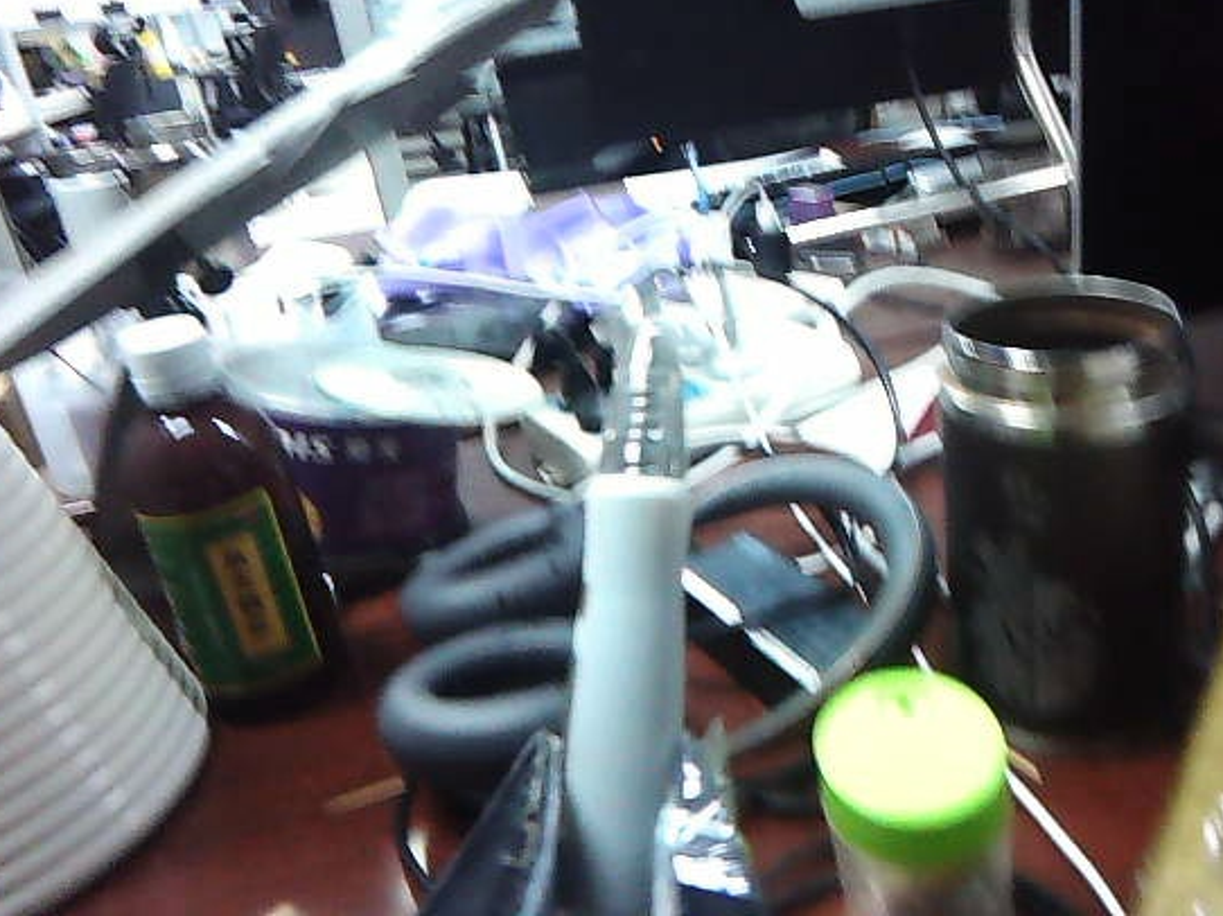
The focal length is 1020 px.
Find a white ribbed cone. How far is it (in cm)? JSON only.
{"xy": [59, 700], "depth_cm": 37.5}
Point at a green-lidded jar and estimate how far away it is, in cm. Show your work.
Location: (917, 793)
Edges: (820, 790), (1009, 790)
Span in pixels = 1009 - 820 = 189 px
Real span ~ 4.9 cm
Depth = focal length * real span / span in pixels = 1020 * 4.9 / 189 = 26.4 cm
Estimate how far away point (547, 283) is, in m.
0.85
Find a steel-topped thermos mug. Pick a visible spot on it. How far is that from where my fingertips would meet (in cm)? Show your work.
Where the fingertips would meet: pixel (607, 770), depth ~ 9.6 cm
Steel-topped thermos mug: pixel (1063, 497), depth ~ 32.9 cm
Ahead = object depth - fingertip depth = 32.9 - 9.6 = 23.3 cm
Right of the fingertips ~ 12.4 cm
Down from the fingertips ~ 0.3 cm
Straight-line distance = sqrt(ahead**2 + right**2 + down**2) = sqrt(23.3**2 + 12.4**2 + 0.3**2) = 26.4 cm
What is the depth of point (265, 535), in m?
0.43
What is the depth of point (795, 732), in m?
0.37
